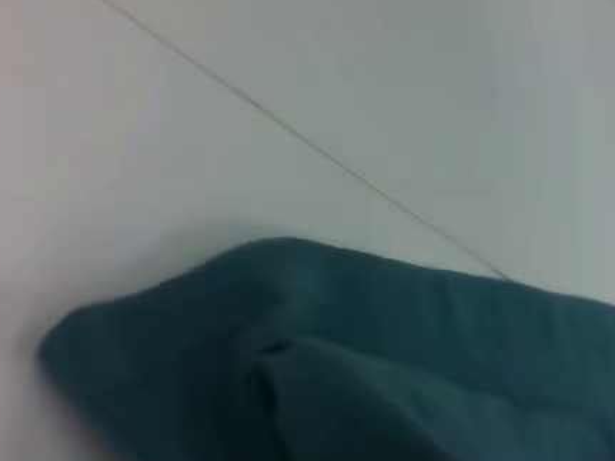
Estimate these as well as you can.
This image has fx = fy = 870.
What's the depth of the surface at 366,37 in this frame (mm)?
392 millimetres, roughly.

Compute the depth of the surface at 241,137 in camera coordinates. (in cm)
I'd say 29.1 centimetres.

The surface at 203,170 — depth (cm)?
Approximately 27.0 centimetres.

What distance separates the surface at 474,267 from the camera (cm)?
I'd estimate 35.8 centimetres.

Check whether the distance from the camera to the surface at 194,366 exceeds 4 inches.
Yes.

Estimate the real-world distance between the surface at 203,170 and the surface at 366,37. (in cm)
Looks like 15.2 centimetres.

